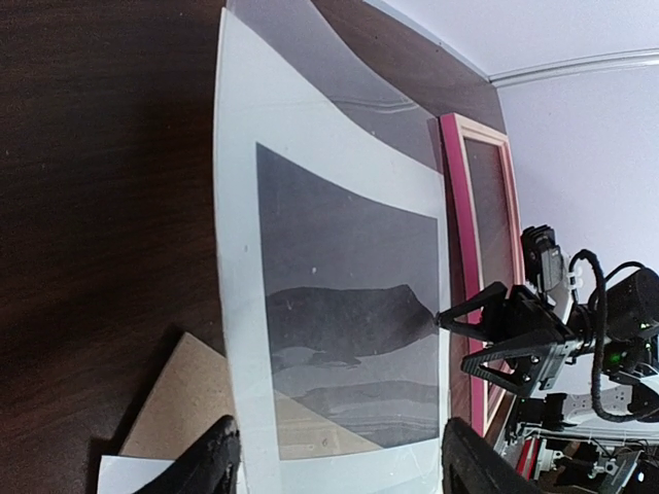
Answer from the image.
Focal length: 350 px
> What's the distance to the surface at (587, 65) from the camera position?
56.5 cm.
> What's the distance to the mat seen at (235, 257) from the camera position?
15.6 cm.
> What's the distance to the surface at (150, 338) from the camera position?
12.2 cm.
> What's the distance to the surface at (107, 247) from the camera position?
11.0 cm.
> What's the distance to the surface at (195, 42) from the camera position?
13.6 cm.
> What's the distance to the surface at (221, 379) from the camera position?
14.3 cm.
> Looking at this photo, what's the depth of the surface at (511, 323)?
32.1 cm.
